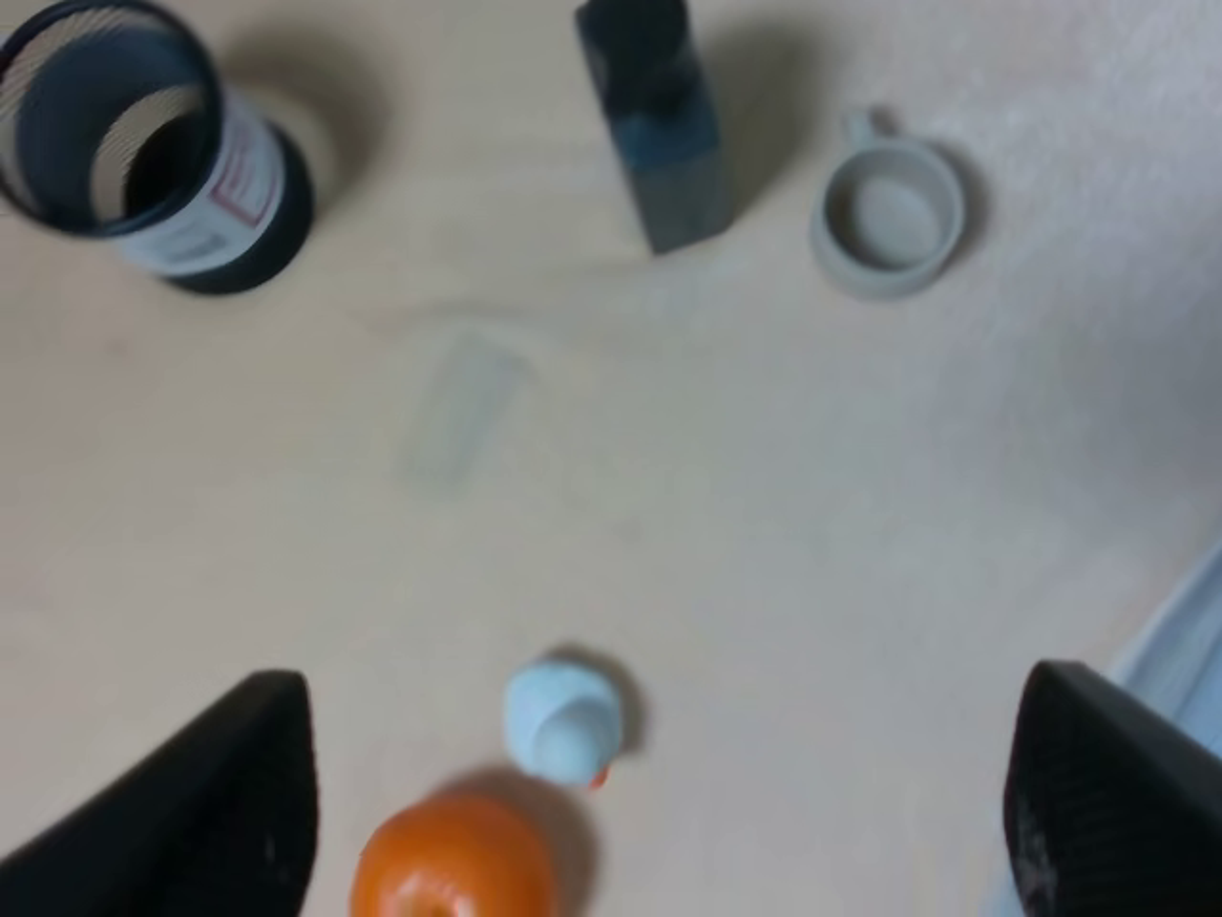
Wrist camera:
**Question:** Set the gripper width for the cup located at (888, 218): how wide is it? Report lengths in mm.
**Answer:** 57 mm

